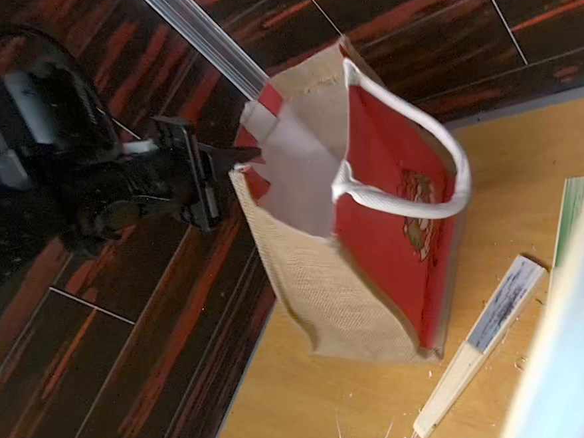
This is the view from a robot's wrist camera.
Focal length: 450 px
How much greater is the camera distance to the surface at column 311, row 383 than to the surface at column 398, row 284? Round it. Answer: Depth difference is 6 inches.
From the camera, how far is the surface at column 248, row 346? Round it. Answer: Estimated at 33 inches.
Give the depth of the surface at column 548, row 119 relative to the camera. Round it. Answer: Around 20 inches.
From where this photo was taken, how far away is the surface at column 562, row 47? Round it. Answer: Approximately 20 inches.
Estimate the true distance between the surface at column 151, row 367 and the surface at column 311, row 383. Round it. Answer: Straight line: 11 inches.
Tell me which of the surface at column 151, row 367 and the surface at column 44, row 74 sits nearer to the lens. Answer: The surface at column 44, row 74 is closest.
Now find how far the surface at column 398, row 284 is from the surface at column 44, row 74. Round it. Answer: Best guess: 13 inches.
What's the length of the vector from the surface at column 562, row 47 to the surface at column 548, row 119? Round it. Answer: They're about 3 inches apart.
